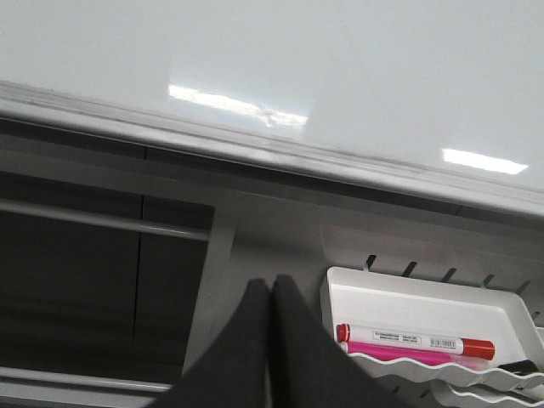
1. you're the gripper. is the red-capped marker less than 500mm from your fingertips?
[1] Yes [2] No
[1] Yes
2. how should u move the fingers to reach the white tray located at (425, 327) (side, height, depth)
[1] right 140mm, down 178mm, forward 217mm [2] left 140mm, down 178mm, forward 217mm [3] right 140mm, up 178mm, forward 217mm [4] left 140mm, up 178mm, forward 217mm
[1] right 140mm, down 178mm, forward 217mm
